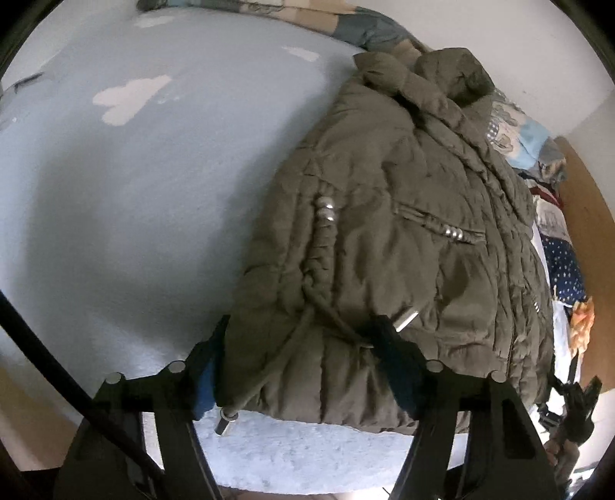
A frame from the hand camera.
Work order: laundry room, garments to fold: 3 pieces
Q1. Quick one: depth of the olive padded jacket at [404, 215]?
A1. Around 6.5 inches.

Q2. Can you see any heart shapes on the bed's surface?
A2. Yes, there are pale heart shapes on it.

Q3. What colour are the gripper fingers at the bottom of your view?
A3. Black

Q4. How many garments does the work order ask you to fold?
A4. 3 pieces

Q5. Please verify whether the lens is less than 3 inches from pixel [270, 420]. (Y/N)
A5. N.

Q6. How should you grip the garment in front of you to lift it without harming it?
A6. Pinch a fold of fabric gently, avoiding the metal fittings

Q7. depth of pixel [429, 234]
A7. Around 6.7 inches.

